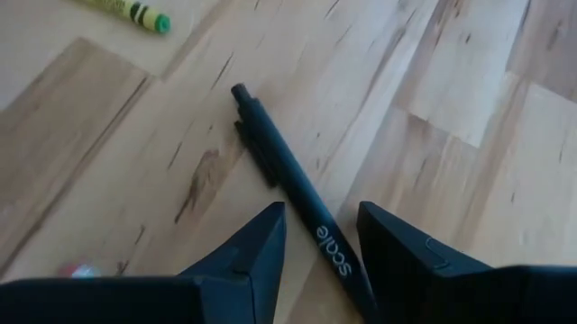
Please state the horizontal and vertical adjustment that aligns the gripper's axis with the yellow-green crayon. Use inches. A rough figure will do. Number only. Count right and down as positive.
[-3, -3]
